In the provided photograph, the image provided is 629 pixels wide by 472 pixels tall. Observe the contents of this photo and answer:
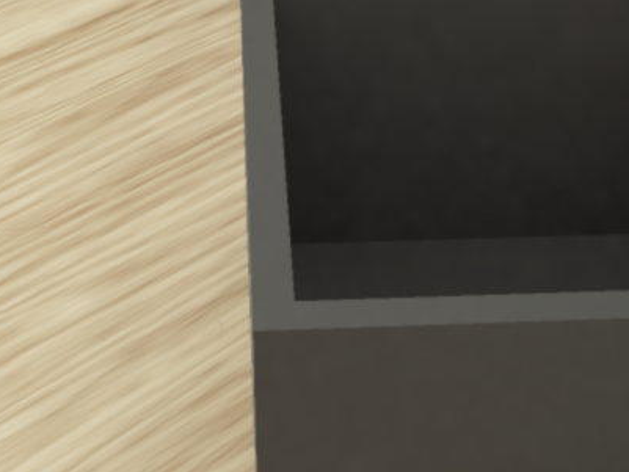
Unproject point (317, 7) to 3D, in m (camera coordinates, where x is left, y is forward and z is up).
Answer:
(-0.001, 0.572, 0.085)

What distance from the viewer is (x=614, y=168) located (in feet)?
2.049

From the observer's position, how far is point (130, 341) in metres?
0.595

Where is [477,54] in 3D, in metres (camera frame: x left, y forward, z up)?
(-0.062, 0.588, 0.070)

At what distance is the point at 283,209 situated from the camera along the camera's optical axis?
46.2cm

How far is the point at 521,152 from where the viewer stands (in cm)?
61.7

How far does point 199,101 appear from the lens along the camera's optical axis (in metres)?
0.731

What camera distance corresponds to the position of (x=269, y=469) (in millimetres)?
451

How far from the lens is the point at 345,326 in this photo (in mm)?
419

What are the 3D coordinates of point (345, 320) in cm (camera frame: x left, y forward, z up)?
(-0.9, 42.2, -2.3)

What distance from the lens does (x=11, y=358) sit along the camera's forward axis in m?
0.587

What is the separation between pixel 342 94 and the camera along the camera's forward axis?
59.6 centimetres
